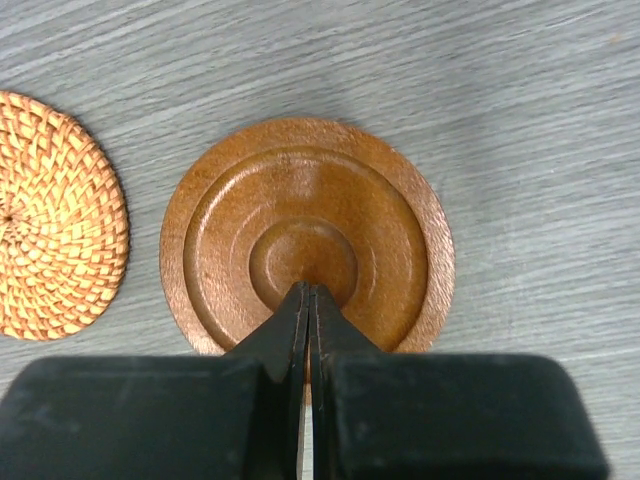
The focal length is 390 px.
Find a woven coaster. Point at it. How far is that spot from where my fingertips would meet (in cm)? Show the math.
Where the fingertips would meet: pixel (308, 291), depth ~ 14.9 cm
Woven coaster: pixel (63, 212), depth ~ 15.9 cm
Ahead = object depth - fingertip depth = 15.9 - 14.9 = 1.0 cm
Right of the fingertips ~ -10.0 cm
Down from the fingertips ~ -3.1 cm
Total distance = sqrt(ahead**2 + right**2 + down**2) = sqrt(1.0**2 + (-10.0)**2 + (-3.1)**2) = 10.5 cm
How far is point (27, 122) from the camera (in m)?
0.152
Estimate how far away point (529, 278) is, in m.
0.143
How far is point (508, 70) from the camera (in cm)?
12.9
